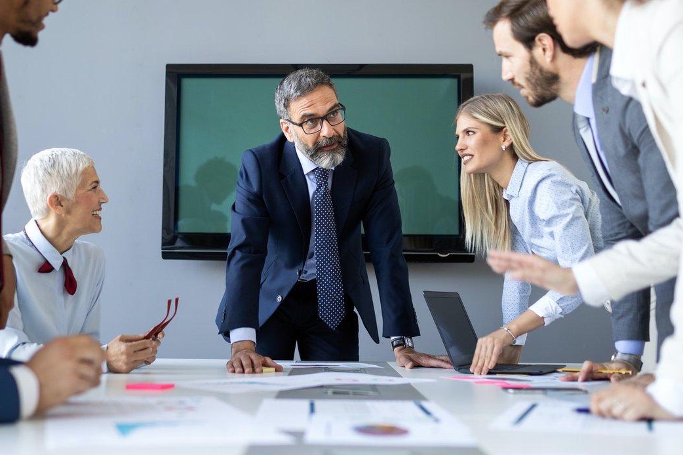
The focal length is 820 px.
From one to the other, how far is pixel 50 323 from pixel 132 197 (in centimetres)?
152

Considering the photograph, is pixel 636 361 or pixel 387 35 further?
pixel 387 35

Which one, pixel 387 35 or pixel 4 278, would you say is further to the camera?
pixel 387 35

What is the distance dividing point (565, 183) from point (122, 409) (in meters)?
1.72

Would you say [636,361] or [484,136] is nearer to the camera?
[636,361]

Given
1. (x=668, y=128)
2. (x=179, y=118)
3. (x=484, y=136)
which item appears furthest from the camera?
(x=179, y=118)

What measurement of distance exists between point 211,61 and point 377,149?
1.37 meters

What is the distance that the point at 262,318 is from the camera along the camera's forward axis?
256 centimetres

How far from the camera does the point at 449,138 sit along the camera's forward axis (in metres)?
3.72

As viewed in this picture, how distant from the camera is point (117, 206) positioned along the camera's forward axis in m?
3.80

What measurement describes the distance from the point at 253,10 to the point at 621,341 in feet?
8.22

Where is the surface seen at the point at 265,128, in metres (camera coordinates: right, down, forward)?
(-0.35, -0.45, 3.70)

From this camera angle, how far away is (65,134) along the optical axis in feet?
12.5

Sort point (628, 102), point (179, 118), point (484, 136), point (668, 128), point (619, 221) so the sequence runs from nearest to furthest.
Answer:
1. point (668, 128)
2. point (628, 102)
3. point (619, 221)
4. point (484, 136)
5. point (179, 118)

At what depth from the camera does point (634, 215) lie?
70.7 inches

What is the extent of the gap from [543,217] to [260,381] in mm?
1205

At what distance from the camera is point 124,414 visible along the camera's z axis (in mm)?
1160

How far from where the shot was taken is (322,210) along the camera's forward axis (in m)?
2.63

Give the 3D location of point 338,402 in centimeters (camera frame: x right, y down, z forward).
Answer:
(-1, 28, 134)

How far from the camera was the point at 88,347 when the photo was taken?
1146 millimetres

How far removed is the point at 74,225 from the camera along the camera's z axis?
98.6 inches

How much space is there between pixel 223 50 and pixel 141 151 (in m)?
0.62

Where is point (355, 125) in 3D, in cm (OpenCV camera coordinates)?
(6, -46, 371)
